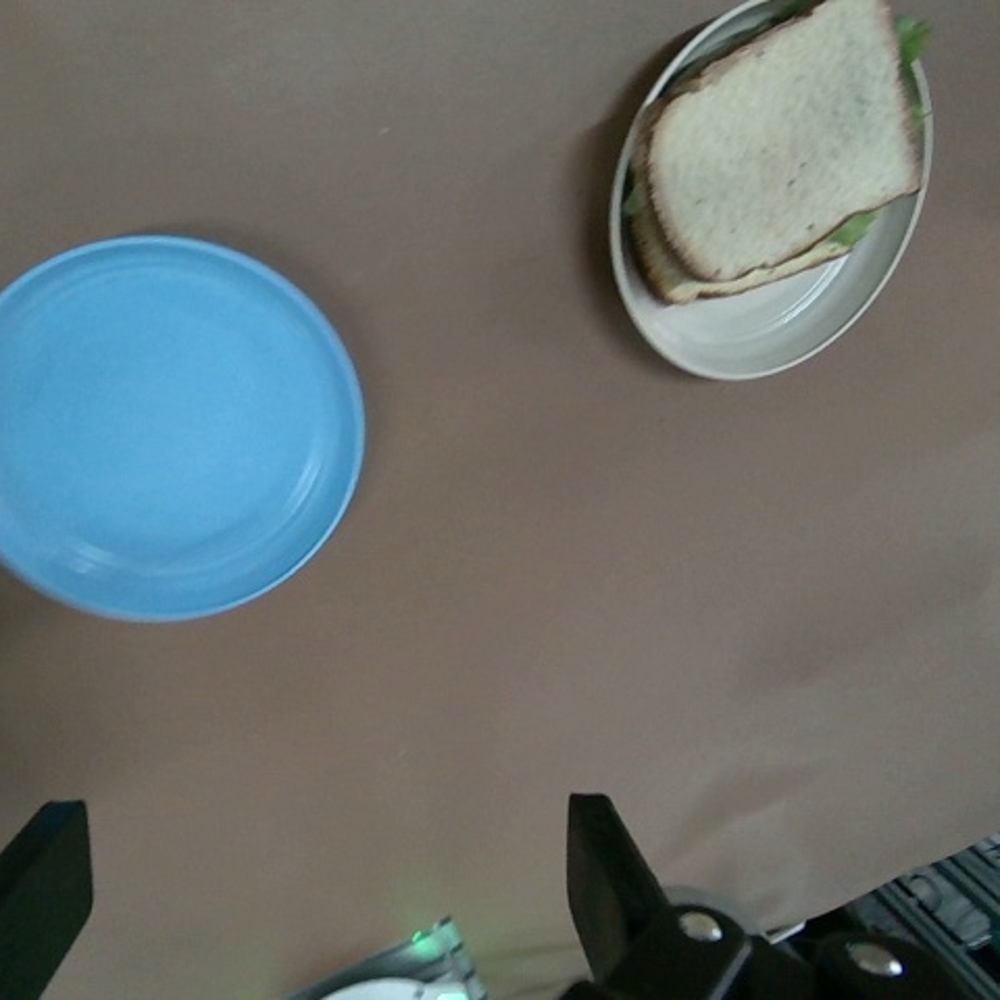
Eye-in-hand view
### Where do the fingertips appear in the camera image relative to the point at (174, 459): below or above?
below

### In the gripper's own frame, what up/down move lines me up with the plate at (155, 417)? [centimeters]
up: 8.6 cm

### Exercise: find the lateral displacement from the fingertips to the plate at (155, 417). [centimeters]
left: 10.7 cm

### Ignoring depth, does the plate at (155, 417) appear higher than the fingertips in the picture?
yes

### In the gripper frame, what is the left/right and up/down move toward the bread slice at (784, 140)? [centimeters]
right: 21.0 cm and up: 22.5 cm

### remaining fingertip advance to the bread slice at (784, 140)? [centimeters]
roughly 25.9 cm

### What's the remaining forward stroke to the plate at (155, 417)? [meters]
roughly 0.251 m

